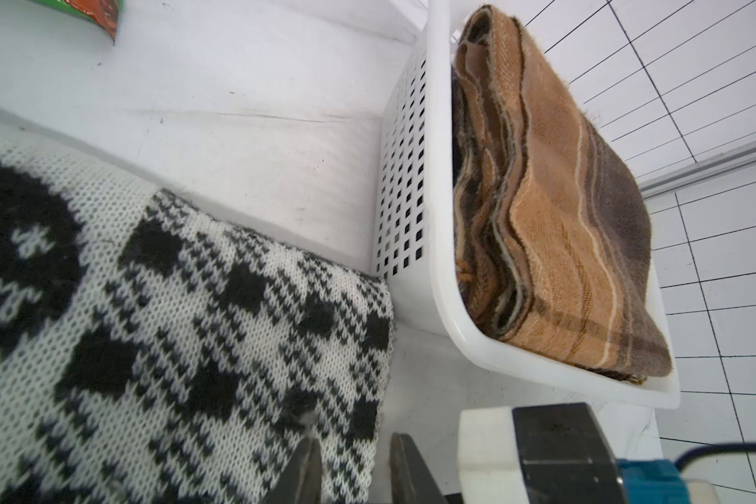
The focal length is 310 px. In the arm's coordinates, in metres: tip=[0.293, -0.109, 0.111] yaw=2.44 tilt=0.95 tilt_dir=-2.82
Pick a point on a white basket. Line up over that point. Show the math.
White basket: at (413, 245)
Where the gripper would land: (259, 419)
Offset right in the picture ≈ 0.070 m
Offset up in the picture ≈ 0.085 m
Picture right, in the arm's axes = (cos(yaw), sin(yaw)) = (cos(2.44), sin(2.44)) = (-0.764, 0.645)
Picture up, in the arm's axes = (-sin(yaw), cos(yaw)) = (-0.645, -0.764)
Move = offset right * picture right + offset up * picture up = 0.070 * (-0.764, 0.645) + 0.085 * (-0.645, -0.764) = (-0.108, -0.020) m
New position = tip + move = (0.293, -0.109) + (-0.108, -0.020) = (0.185, -0.129) m
Distance to move = sqrt((-0.108)^2 + (-0.020)^2) = 0.110 m
Lined up before the move (within 0.02 m)? 0.110 >= 0.02, so no
